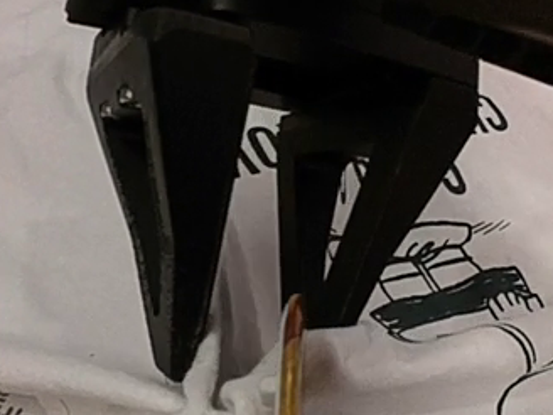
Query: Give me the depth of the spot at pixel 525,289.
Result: About 22.7 cm.
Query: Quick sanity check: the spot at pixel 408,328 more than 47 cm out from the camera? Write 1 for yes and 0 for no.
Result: 0
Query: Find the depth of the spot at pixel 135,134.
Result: Approximately 14.0 cm.
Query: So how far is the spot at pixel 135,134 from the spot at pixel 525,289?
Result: About 17.3 cm apart.
